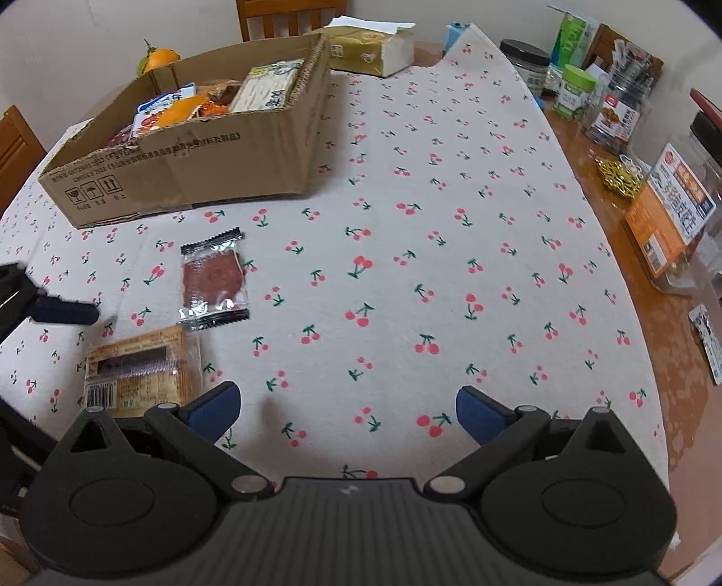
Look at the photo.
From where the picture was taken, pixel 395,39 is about 13.3 in away.
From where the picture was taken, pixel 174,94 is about 11.4 in away.
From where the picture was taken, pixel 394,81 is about 14.4 in away.
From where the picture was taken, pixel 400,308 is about 7.9 in away.
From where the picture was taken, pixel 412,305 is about 7.9 in away.
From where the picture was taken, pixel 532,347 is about 7.2 in away.
